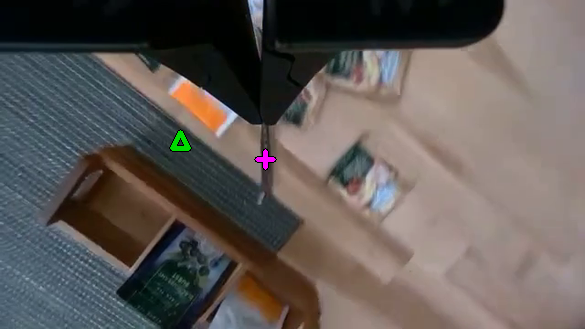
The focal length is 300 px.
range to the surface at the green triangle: 0.290 m
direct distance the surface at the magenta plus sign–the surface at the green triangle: 0.085 m
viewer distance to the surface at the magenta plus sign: 0.293 m
